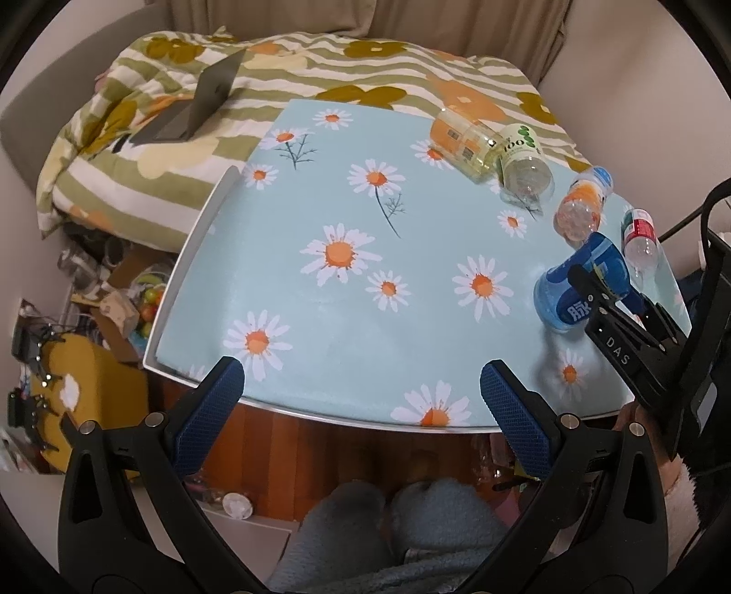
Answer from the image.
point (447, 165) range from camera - 314 mm
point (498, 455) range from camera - 756 mm
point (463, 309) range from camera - 231 mm
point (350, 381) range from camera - 195 mm
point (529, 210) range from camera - 300 mm
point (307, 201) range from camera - 264 mm
